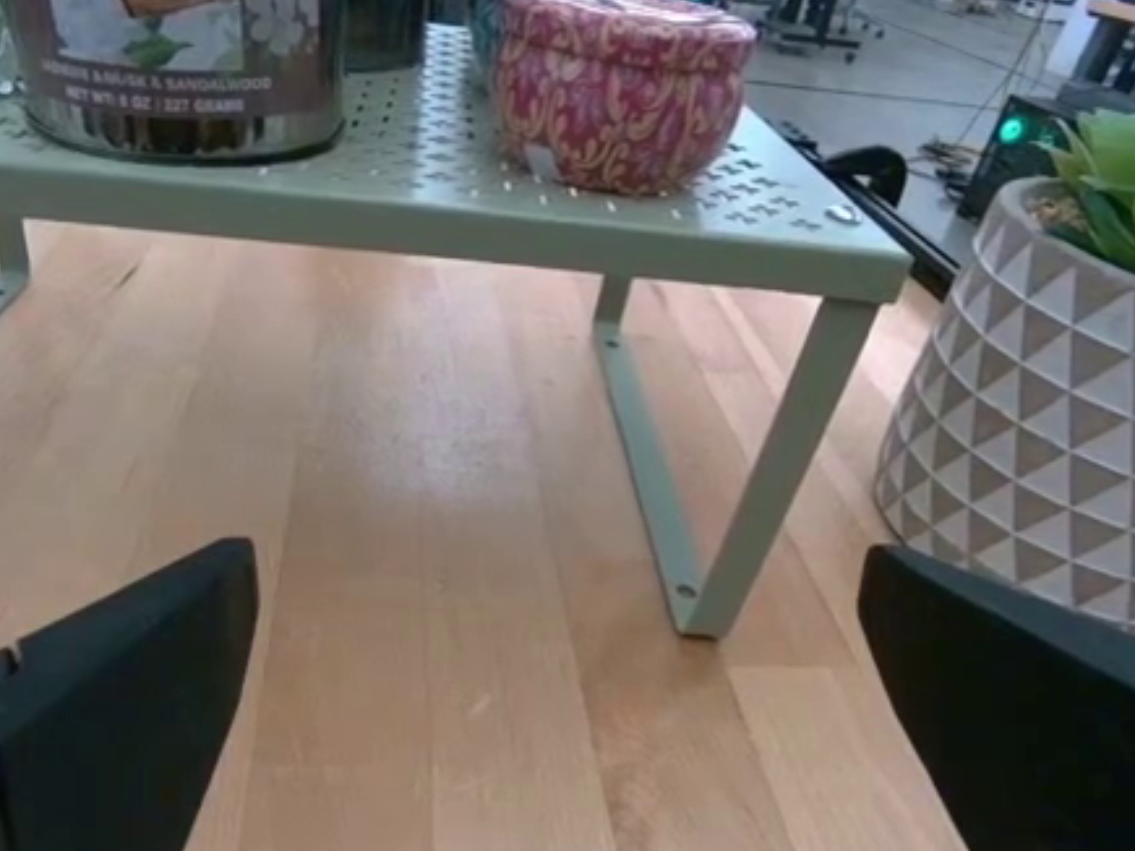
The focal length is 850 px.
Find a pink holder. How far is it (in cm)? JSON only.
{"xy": [617, 79], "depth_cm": 18.6}
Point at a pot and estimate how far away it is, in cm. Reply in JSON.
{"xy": [1104, 468], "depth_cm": 25.6}
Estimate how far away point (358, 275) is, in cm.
45.7
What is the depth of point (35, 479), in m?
0.29
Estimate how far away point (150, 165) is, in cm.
18.2
